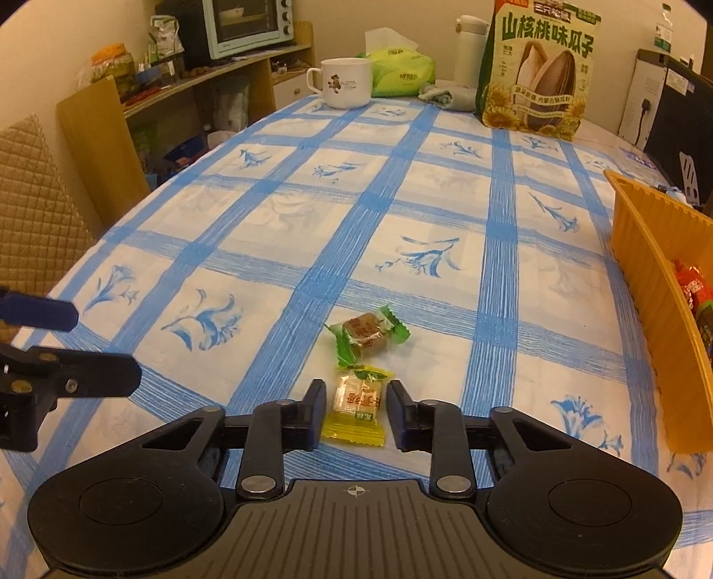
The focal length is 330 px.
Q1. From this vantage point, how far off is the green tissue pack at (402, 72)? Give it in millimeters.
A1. About 507 mm

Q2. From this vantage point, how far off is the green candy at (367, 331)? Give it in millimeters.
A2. About 185 mm

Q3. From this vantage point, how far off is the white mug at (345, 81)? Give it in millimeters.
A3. About 444 mm

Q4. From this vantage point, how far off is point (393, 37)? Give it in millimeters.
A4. About 483 mm

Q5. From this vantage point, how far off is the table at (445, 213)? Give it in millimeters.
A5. About 283 mm

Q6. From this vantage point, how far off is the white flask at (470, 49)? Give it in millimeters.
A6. About 517 mm

